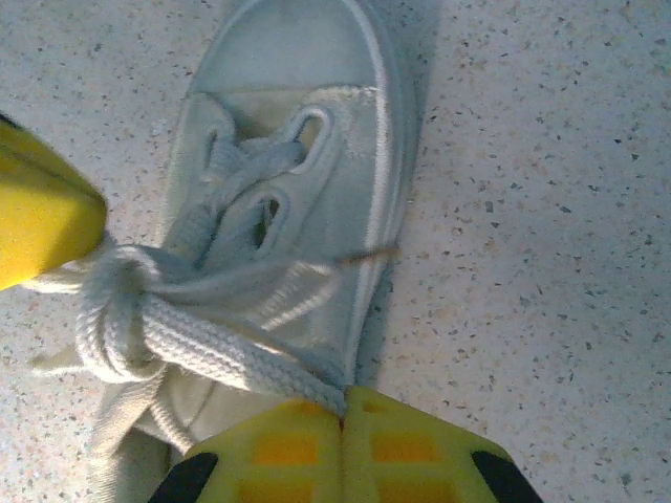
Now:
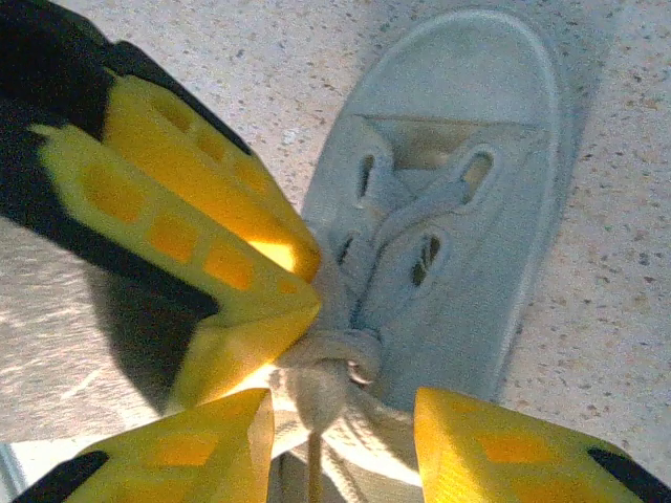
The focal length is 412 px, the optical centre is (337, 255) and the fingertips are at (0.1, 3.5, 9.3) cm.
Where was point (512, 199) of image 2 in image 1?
[346, 156]
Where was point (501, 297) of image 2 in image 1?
[347, 250]
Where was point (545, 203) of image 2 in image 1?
[380, 158]
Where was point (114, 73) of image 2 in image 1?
out of view
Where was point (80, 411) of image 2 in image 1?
out of view
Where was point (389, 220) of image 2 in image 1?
[226, 185]
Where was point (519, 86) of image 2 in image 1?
[342, 48]
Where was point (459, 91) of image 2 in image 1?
[289, 58]
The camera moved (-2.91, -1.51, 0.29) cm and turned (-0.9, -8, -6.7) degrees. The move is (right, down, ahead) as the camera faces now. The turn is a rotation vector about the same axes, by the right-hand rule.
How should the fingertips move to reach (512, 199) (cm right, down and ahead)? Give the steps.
In image 1: (346, 156)
Lens distortion: small
Without the rotation = (346, 156) rotated by (0.9, 8, 6.7) degrees = (416, 153)
Shift in x = 416 - 512 = -96 px
Pixels from centre = 416 - 337 = 79 px
Depth = (focal length * move right - pixels from centre * move ahead) / shift = (412 * (-2.91) - 79 * 0.29) / (-96) = (-1198.92 - 22.91) / (-96) = -1221.83 / (-96) = 12.7 cm
Right of the camera = (x - centre x) * depth / focal length = (512 - 337) * 12.7 / 412 = 5.4 cm
Down from the camera = (y - centre y) * depth / focal length = (199 - 255) * 12.7 / 412 = -1.7 cm
Offset = (right, down, depth) - fingertips = (5.4, -1.7, 12.7) - (0.1, 3.5, 9.3) = (5.3, -5.2, 3.4) cm
Would closing now pinch that exact spot? no
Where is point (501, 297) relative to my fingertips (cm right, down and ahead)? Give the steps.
In image 1: (347, 250)
Lens distortion: small
Without the rotation = (347, 250) rotated by (0.9, 8, 6.7) degrees = (406, 248)
Shift in x = 406 - 501 = -95 px
Pixels from centre = 406 - 337 = 69 px
Depth = (focal length * move right - pixels from centre * move ahead) / shift = (412 * (-2.91) - 69 * 0.29) / (-95) = (-1198.92 - 20.01) / (-95) = -1218.93 / (-95) = 12.8 cm
Right of the camera = (x - centre x) * depth / focal length = (501 - 337) * 12.8 / 412 = 5.1 cm
Down from the camera = (y - centre y) * depth / focal length = (297 - 255) * 12.8 / 412 = 1.3 cm
Offset = (right, down, depth) - fingertips = (5.1, 1.3, 12.8) - (0.1, 3.5, 9.3) = (5.0, -2.2, 3.5) cm
Would closing now pinch that exact spot? no
